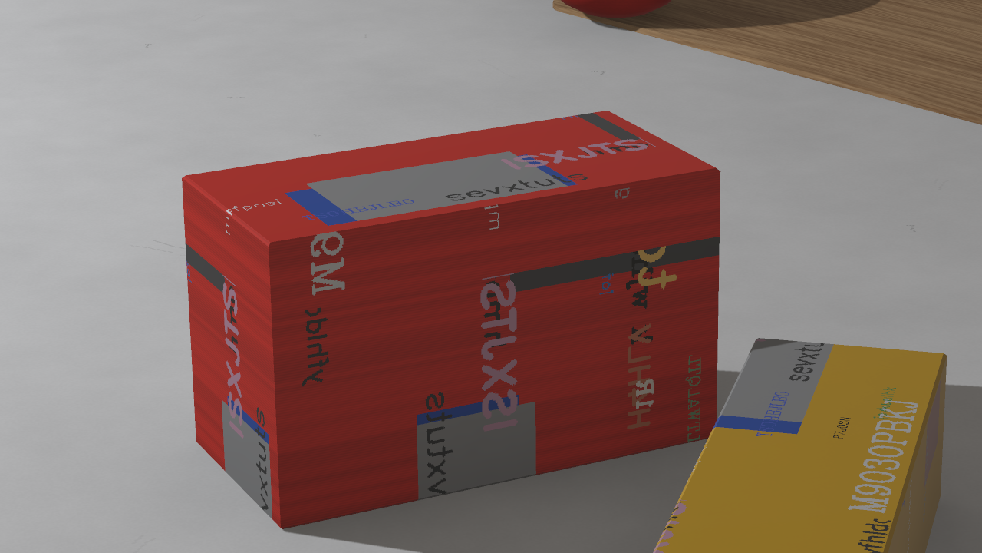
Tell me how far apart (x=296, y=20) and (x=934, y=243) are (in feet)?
1.192

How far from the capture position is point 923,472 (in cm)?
63.1

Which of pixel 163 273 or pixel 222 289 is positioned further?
pixel 163 273

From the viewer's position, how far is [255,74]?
1.058 metres

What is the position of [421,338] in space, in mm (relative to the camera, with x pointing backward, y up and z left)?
(-671, -15, 17)

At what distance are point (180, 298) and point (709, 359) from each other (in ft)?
0.621

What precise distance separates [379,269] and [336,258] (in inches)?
0.47

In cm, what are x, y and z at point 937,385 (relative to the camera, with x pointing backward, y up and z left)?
(-65.1, -2.6, -10.6)

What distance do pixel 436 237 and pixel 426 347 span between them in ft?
0.093

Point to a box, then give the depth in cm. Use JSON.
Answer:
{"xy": [451, 312], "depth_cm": 67.2}

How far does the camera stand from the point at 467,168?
27.45 inches

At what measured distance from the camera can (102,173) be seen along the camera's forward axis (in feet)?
3.091

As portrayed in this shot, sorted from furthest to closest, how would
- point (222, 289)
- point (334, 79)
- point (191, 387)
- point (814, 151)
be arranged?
1. point (334, 79)
2. point (814, 151)
3. point (191, 387)
4. point (222, 289)

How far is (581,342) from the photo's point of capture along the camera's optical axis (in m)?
0.692

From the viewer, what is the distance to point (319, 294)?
0.655 metres

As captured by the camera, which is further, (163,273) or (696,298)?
(163,273)

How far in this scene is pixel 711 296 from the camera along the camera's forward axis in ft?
2.314

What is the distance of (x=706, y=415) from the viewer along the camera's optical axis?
716 mm
